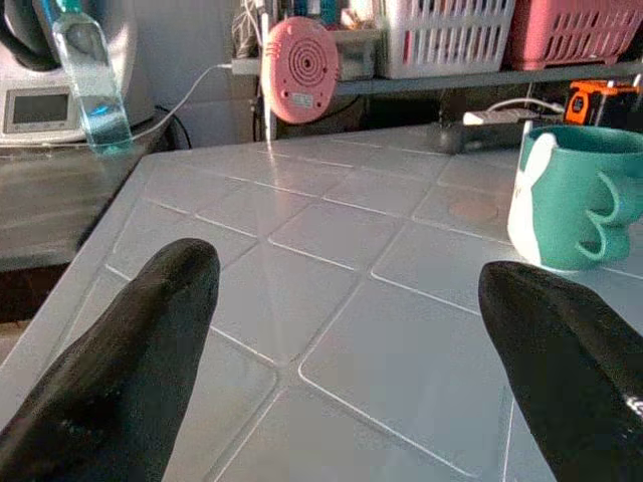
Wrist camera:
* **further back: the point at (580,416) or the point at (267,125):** The point at (267,125)
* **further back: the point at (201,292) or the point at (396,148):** The point at (396,148)
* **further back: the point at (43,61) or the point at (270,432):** The point at (43,61)
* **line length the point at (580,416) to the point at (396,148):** 0.589 meters
